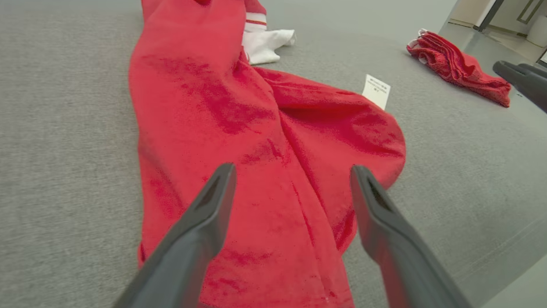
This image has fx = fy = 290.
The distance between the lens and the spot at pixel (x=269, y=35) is 330 millimeters.
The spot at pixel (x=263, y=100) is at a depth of 220 millimeters.
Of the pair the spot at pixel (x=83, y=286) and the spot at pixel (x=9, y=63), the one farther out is the spot at pixel (x=9, y=63).
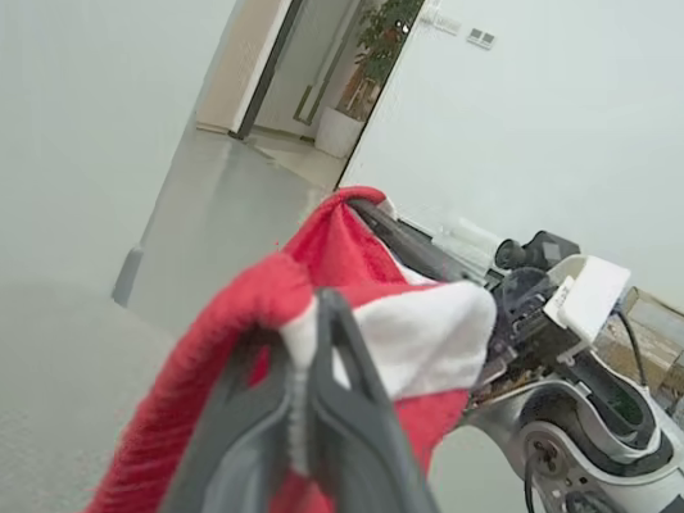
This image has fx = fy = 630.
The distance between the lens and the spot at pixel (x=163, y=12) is 1023 millimeters.
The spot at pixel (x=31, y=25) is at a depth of 812 millimeters.
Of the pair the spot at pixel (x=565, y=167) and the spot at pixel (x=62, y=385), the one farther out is the spot at pixel (x=565, y=167).
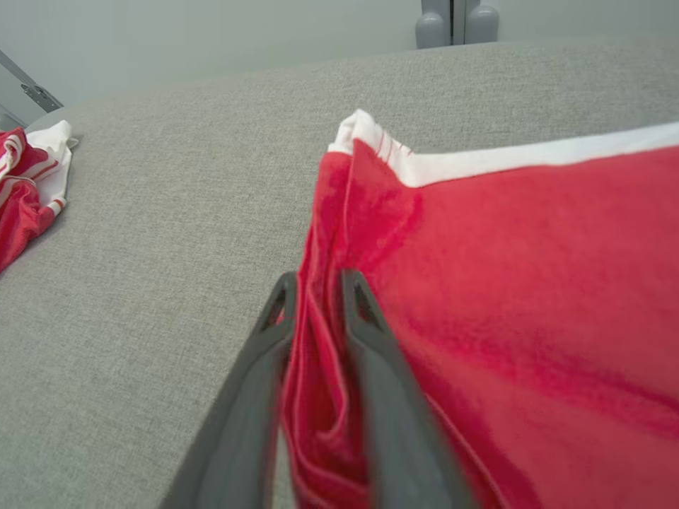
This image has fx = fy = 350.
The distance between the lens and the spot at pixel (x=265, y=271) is 188 millimeters.
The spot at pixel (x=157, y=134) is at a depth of 285 millimeters.
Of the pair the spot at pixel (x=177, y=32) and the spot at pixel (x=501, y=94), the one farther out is the spot at pixel (x=177, y=32).
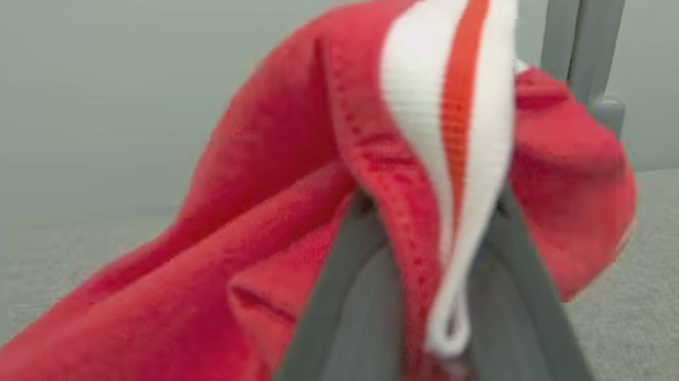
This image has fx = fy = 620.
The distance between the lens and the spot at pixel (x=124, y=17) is 547 millimeters.
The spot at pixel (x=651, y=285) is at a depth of 271 millimeters.
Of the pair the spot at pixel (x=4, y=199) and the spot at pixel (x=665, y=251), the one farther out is the spot at pixel (x=4, y=199).
